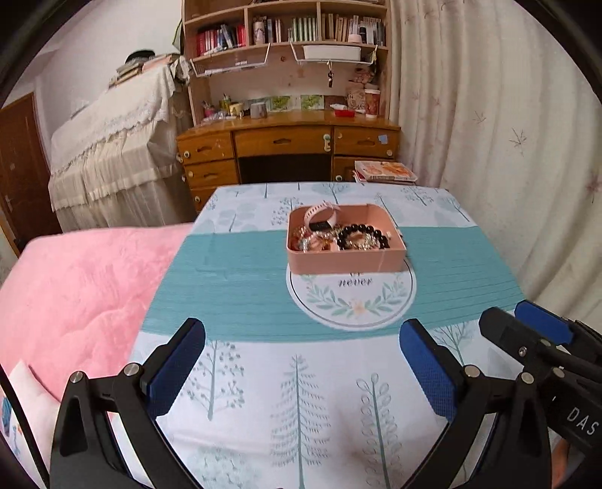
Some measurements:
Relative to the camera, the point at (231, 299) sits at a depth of 326 mm.
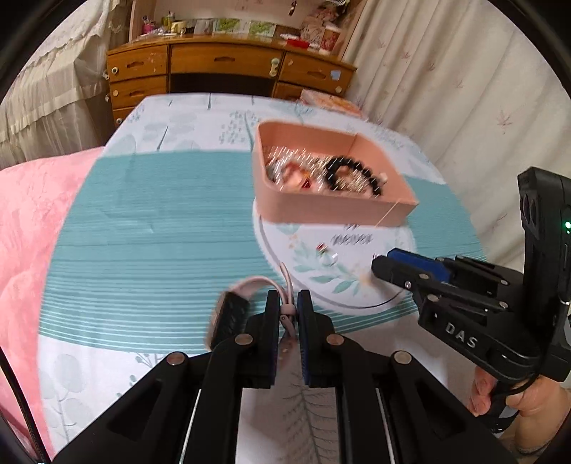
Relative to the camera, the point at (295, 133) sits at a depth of 261 mm.
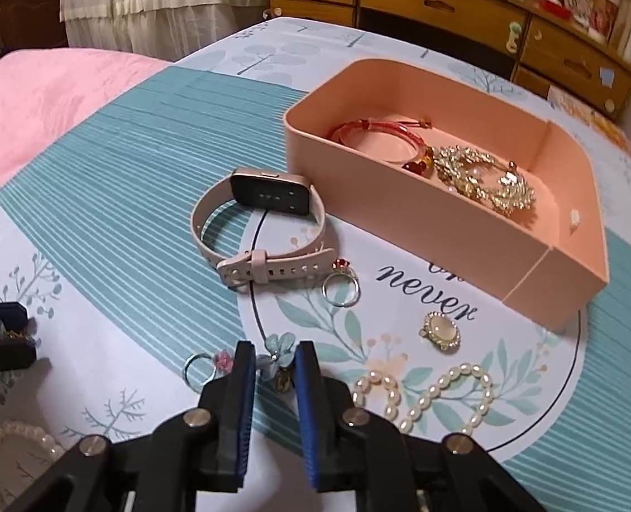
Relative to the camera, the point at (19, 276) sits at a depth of 152 mm.
